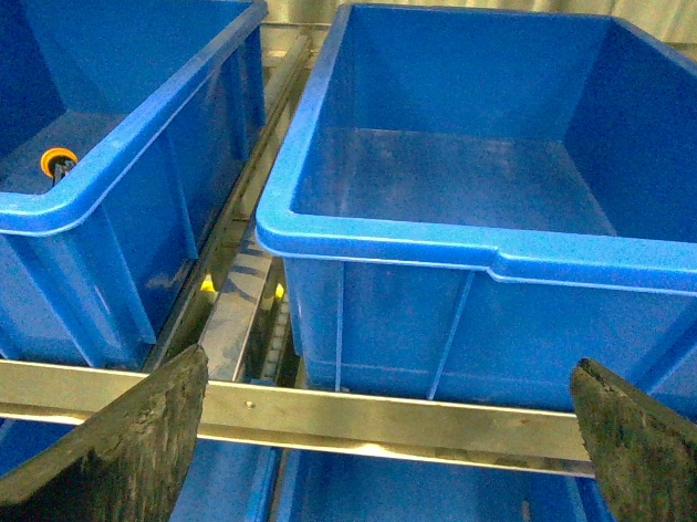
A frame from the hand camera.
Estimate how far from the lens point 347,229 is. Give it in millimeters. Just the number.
210
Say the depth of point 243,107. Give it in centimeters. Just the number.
51.8
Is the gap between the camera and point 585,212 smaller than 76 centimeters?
yes
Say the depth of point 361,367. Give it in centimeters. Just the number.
30.2
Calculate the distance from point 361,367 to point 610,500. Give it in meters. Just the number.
0.220
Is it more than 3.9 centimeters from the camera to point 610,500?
yes
